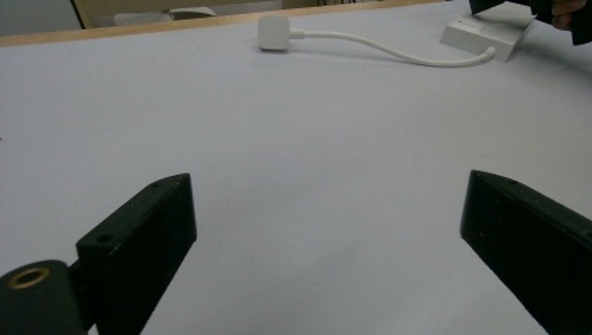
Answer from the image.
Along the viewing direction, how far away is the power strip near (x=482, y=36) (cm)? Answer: Around 38.6 centimeters.
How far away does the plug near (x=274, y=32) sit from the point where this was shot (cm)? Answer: It's roughly 34.7 centimeters from the lens.
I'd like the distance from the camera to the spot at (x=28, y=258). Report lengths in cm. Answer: Roughly 15.8 centimeters from the viewpoint.
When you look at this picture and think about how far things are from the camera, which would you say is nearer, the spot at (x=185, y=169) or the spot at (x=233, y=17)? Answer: I'd say the spot at (x=185, y=169).
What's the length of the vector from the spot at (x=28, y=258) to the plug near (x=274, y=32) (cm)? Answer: It comes to 30.0 centimeters.
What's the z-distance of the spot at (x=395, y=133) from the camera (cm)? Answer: Looks like 26.0 centimeters.
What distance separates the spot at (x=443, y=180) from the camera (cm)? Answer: Somewhere near 22.1 centimeters.
